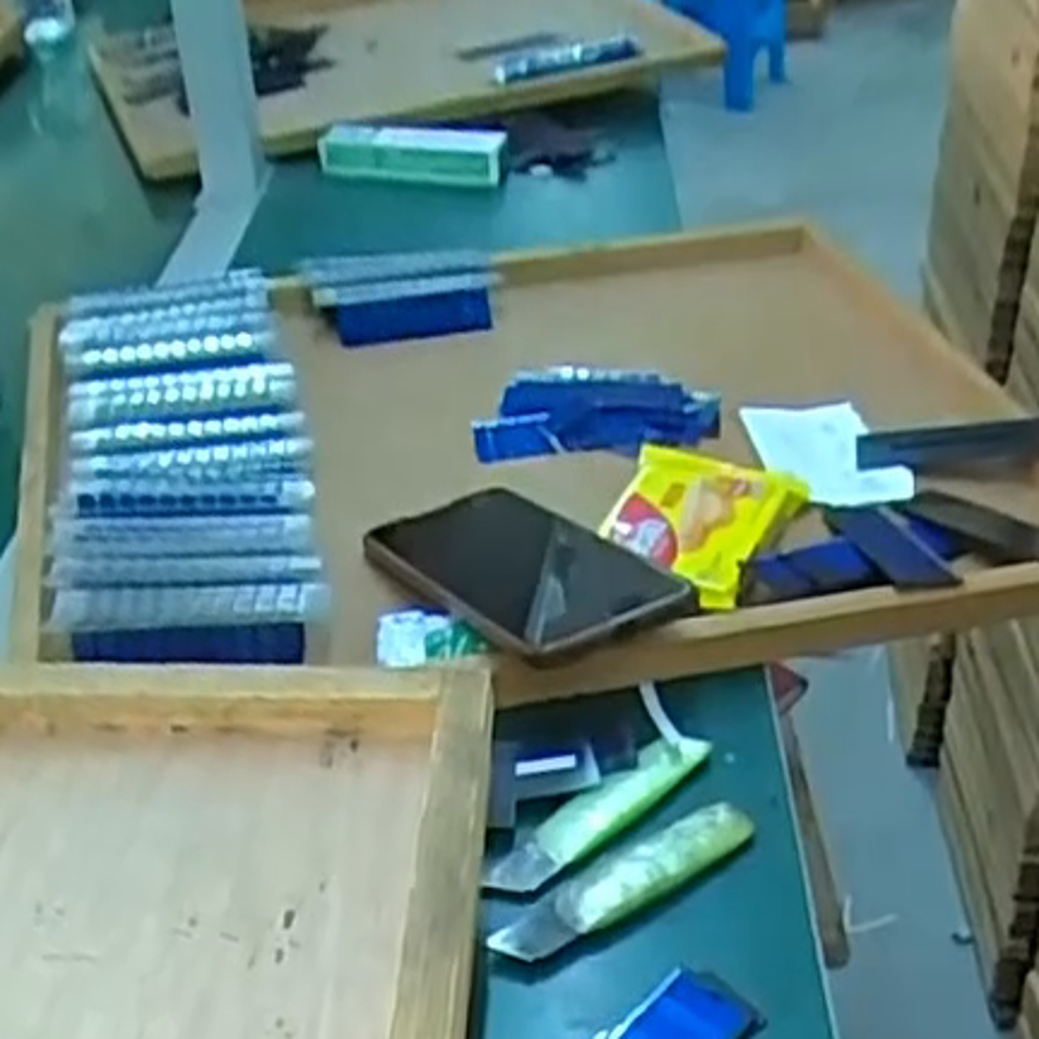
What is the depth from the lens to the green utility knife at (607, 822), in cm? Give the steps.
Opposite edges: (486, 891), (707, 742)
Actual size across the line of sight ~ 9.4 cm
Apparent size = sqrt((707 - 486)**2 + (891 - 742)**2) = 267 px
Focal length ~ 1430 px
Distance from the camera = focal length * actual size / apparent size = 1430 * 9.4 / 267 = 50.3 cm
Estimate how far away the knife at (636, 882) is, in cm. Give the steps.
Opposite edges: (495, 955), (748, 815)
Actual size across the line of sight ~ 9.7 cm
Apparent size = sqrt((748 - 495)**2 + (955 - 815)**2) = 289 px
Distance from the camera = focal length * actual size / apparent size = 1430 * 9.7 / 289 = 48.0 cm
